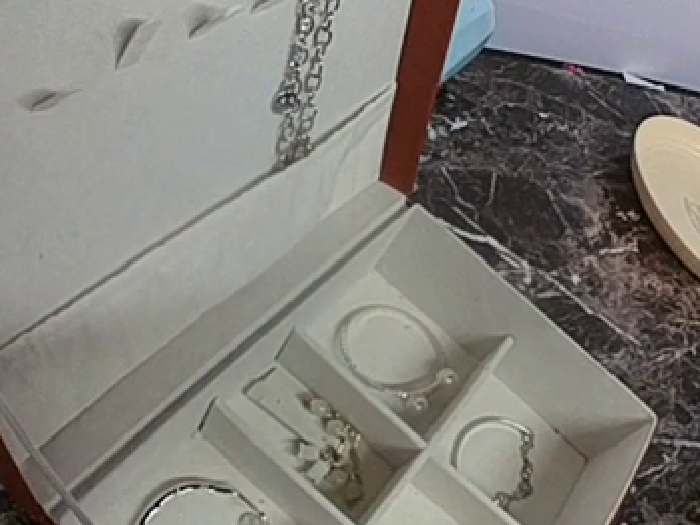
**Question:** quick check: the point at (x=680, y=93) or the point at (x=61, y=246) closer to cam?
**Answer:** the point at (x=61, y=246)

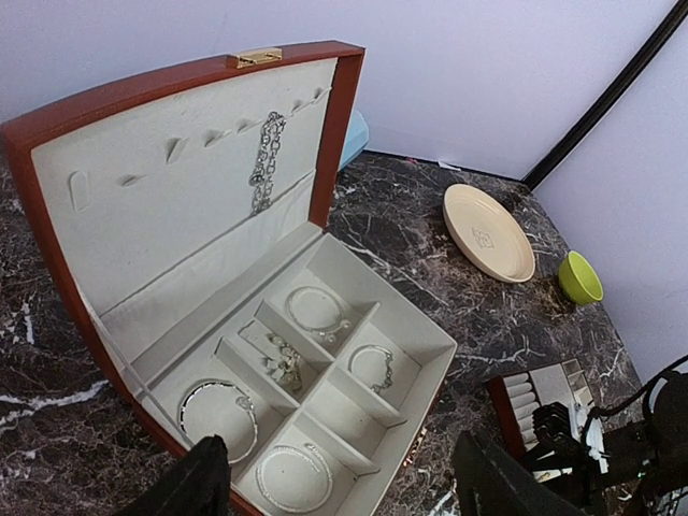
**Question:** quick check: the point at (x=378, y=467) or the point at (x=299, y=361) closer to cam?
**Answer:** the point at (x=378, y=467)

